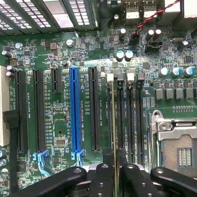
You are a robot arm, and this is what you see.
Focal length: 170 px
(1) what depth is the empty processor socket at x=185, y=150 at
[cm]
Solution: 17.7 cm or so.
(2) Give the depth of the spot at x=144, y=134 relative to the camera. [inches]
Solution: Somewhere near 7.1 in.
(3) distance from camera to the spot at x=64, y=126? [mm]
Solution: The camera is 189 mm from the spot at x=64, y=126.
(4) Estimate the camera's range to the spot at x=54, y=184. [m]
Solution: I'd estimate 0.085 m.
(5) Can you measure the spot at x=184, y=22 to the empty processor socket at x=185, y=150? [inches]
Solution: That's roughly 5.2 in.
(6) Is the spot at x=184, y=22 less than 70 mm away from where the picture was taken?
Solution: no
